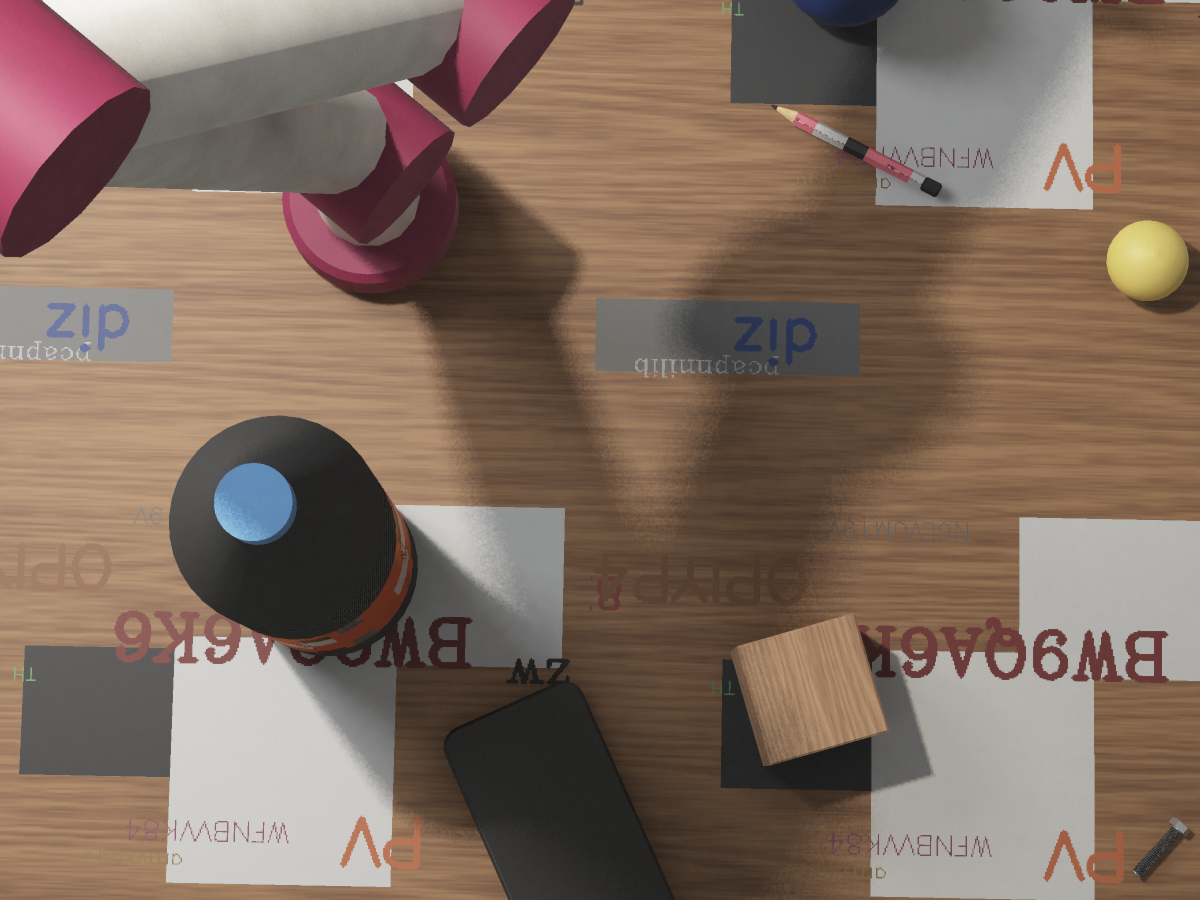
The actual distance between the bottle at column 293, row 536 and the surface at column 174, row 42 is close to 0.28 m.
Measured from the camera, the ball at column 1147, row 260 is 1.34 m away.
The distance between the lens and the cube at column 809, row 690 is 1.29 m.
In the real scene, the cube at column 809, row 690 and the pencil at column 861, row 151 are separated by 0.28 m, point to point.
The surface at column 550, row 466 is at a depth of 1.36 m.
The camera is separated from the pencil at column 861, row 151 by 1.38 m.
